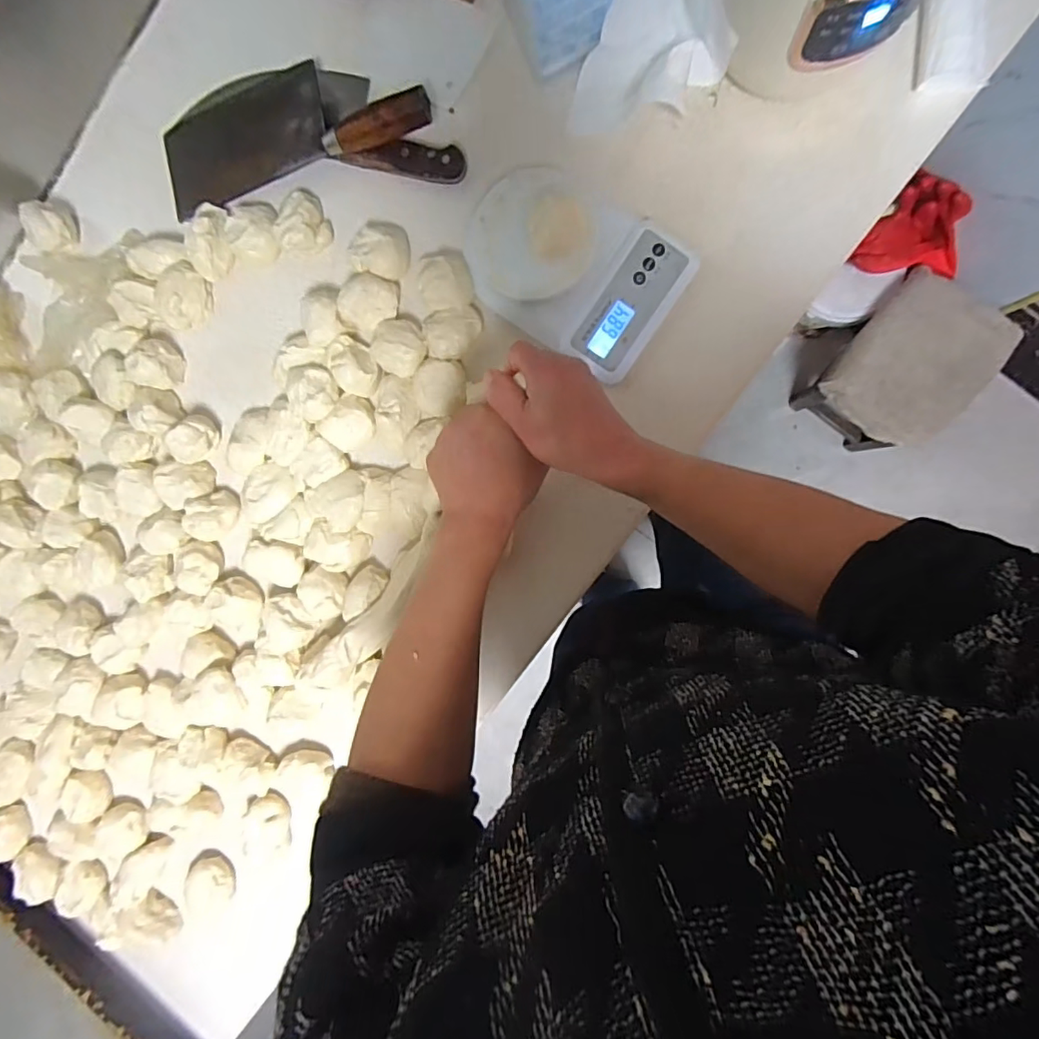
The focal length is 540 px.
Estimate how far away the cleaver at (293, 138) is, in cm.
52.7
